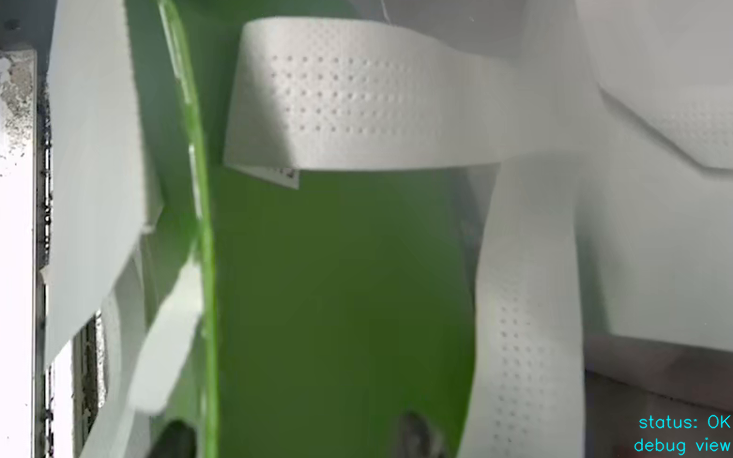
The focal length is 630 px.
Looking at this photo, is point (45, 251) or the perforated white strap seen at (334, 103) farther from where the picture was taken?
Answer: Point (45, 251)
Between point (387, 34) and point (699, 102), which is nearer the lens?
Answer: Point (387, 34)
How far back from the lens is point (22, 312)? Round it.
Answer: 30 centimeters
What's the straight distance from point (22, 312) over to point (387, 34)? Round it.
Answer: 27 centimeters
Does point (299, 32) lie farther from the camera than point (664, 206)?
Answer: No
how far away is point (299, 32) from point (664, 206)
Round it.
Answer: 18 centimeters
